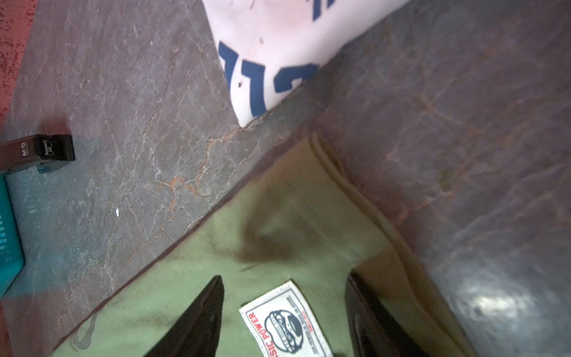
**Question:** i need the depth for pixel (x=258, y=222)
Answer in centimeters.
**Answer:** 11.5 cm

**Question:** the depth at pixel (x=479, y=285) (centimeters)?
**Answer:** 7.4 cm

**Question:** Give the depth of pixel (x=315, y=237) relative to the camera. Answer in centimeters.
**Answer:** 10.0 cm

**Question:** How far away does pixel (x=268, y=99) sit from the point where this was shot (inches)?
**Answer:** 3.5 in

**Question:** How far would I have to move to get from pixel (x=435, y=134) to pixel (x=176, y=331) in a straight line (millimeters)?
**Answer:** 112 mm

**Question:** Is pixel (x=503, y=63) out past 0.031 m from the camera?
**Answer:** Yes

